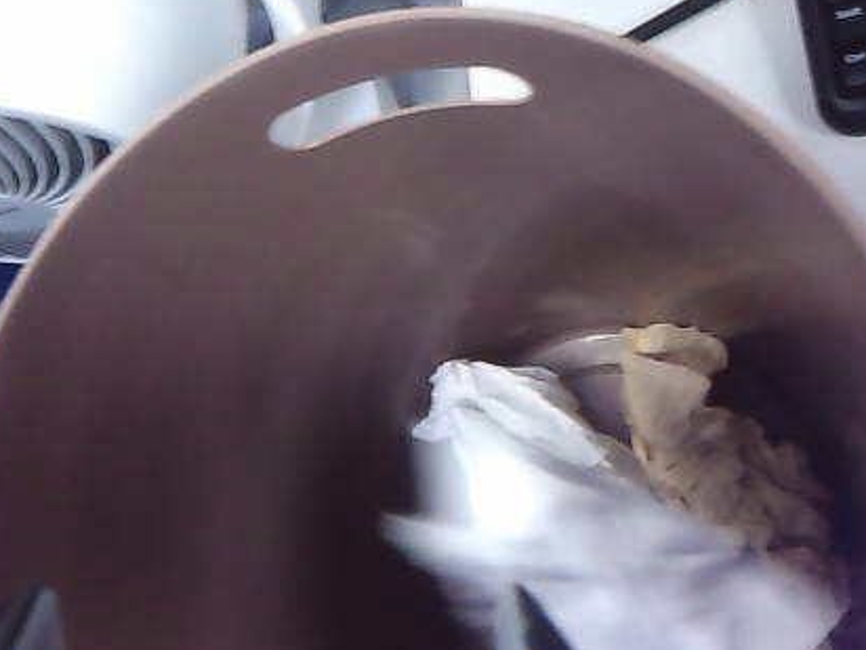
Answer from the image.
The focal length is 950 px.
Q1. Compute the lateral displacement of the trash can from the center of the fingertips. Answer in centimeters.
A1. left 4.8

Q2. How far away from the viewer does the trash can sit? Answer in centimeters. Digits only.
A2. 28.1

